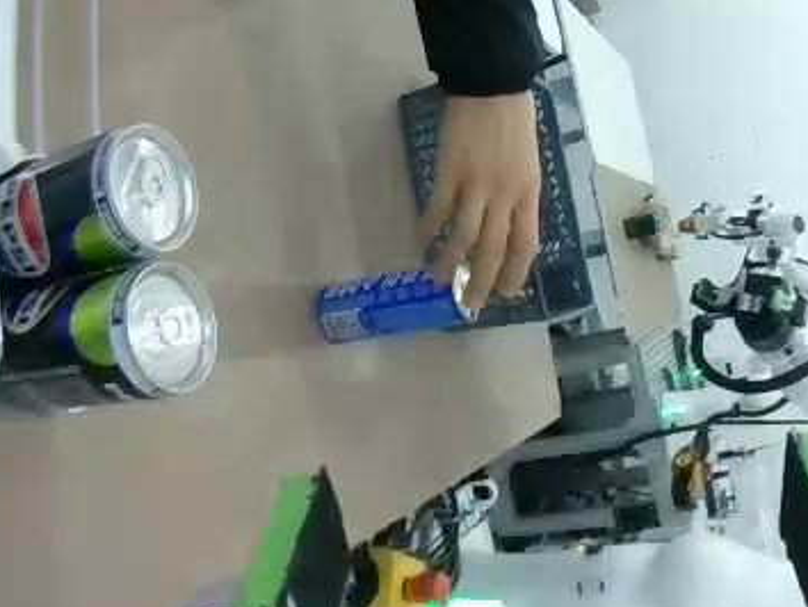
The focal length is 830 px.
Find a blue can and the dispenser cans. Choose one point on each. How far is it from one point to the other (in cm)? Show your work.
Blue can: at (391, 304), depth ~ 65.7 cm
Dispenser cans: at (51, 215), depth ~ 30.8 cm
Difference across the image ~ 11.6 cm
Depth difference = 65.7 - 30.8 = 34.9 cm
Straight-line distance = sqrt(difference across the image**2 + depth difference**2) = sqrt(11.6**2 + 34.9**2) = 36.8 cm
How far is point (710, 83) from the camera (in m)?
4.20
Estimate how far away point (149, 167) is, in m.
0.32
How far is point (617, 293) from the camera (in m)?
2.53
